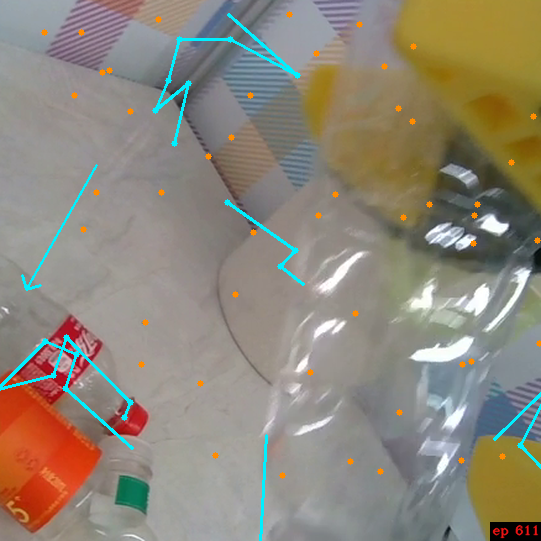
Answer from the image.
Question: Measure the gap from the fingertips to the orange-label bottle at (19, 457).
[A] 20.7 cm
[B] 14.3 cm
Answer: A

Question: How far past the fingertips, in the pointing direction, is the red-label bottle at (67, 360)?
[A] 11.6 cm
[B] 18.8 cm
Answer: B

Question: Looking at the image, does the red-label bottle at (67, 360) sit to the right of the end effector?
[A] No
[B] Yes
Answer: A

